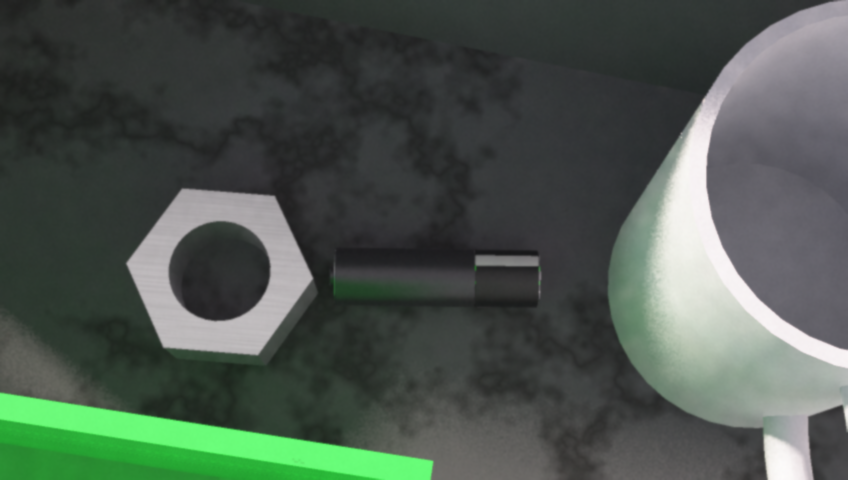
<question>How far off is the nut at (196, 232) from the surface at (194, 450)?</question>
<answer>About 119mm.</answer>
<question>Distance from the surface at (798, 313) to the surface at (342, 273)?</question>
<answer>About 113mm.</answer>
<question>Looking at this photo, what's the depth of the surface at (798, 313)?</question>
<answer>About 365mm.</answer>
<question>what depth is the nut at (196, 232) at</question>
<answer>About 356mm.</answer>
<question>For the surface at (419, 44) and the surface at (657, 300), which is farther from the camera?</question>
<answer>The surface at (419, 44).</answer>
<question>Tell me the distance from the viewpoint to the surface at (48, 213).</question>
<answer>About 373mm.</answer>
